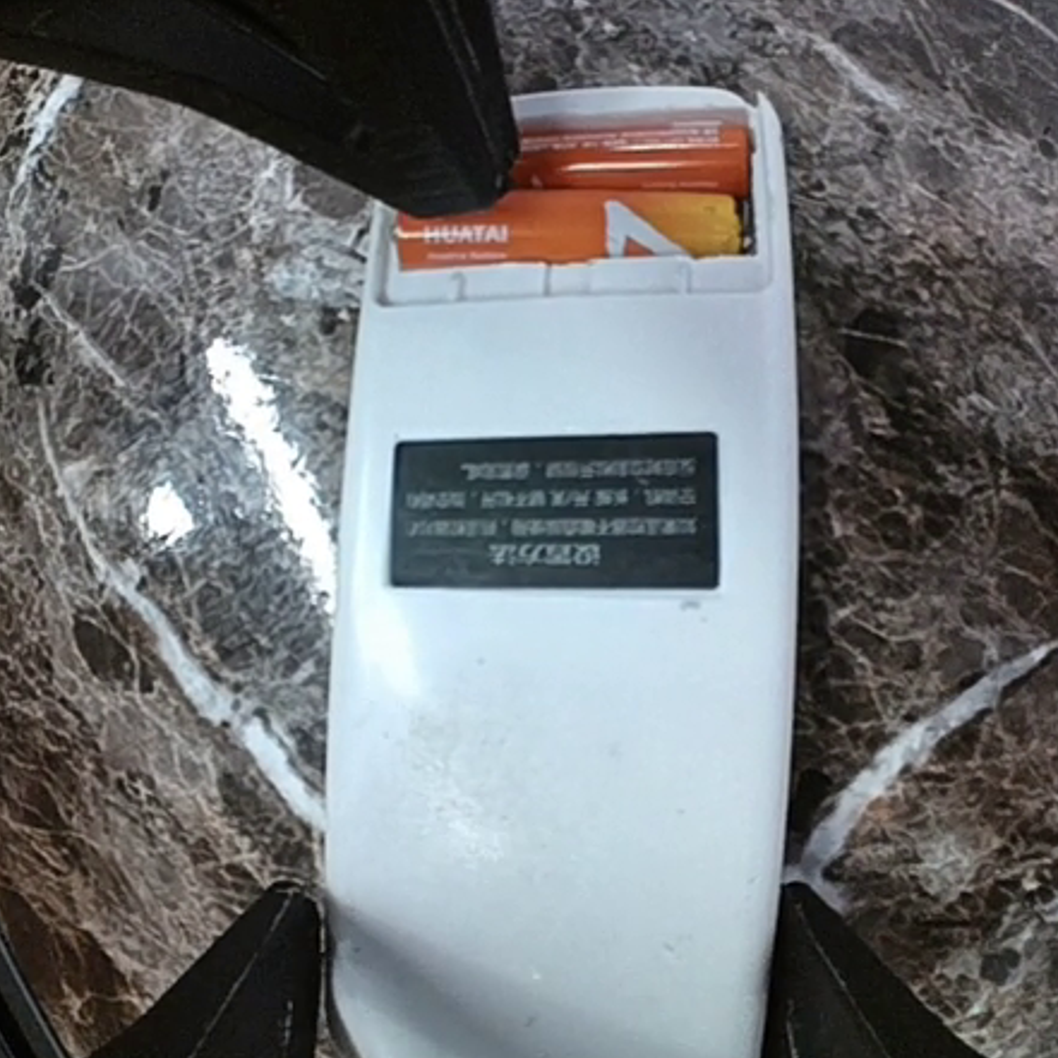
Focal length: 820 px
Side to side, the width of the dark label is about 1.6 cm.
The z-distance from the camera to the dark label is 9.0 cm.
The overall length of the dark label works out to 3.6 cm.
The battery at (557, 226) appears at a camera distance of 9.6 cm.
